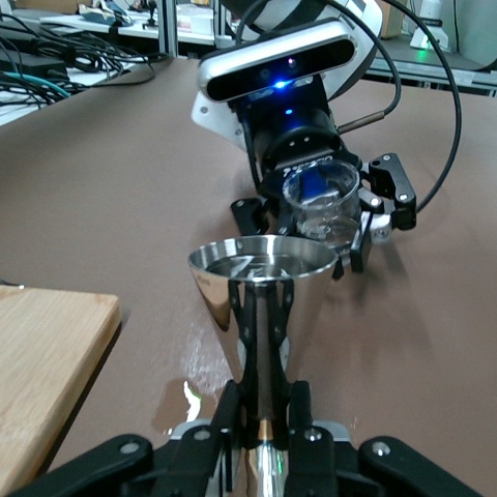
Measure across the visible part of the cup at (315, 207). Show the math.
True size ≈ 4.6 cm
Edge pixels: (291, 207), (359, 207)
Apparent size = 359 - 291 = 68 px
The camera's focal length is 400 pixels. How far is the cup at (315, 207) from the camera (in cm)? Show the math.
Distance from the camera = focal length * true size / apparent size = 400 * 4.6 / 68 = 27.1 cm
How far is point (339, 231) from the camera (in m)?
0.266
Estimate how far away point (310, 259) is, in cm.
13.9
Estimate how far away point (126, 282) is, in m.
0.292
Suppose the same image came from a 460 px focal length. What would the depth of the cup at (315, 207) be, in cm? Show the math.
Distance from the camera = focal length * true size / apparent size = 460 * 4.6 / 68 = 31.1 cm
